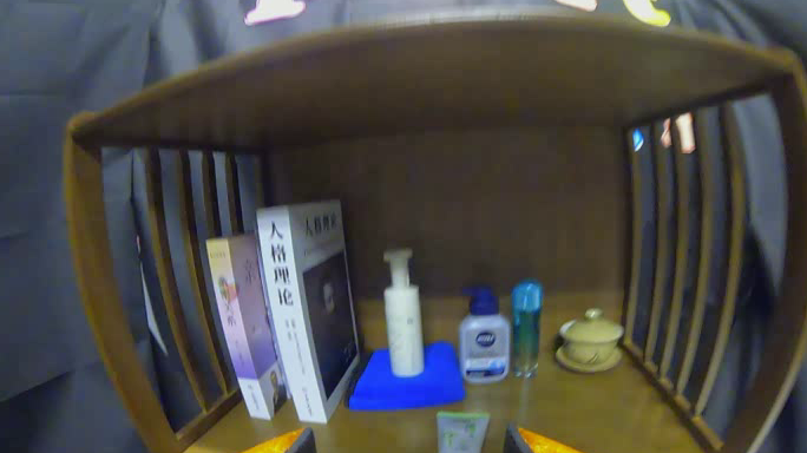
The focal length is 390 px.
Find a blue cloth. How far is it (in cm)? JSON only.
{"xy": [382, 389], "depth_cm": 44.0}
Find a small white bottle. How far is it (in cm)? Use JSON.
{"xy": [481, 328], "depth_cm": 44.1}
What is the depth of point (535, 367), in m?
0.469
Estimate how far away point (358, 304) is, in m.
0.537
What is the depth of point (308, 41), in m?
0.183
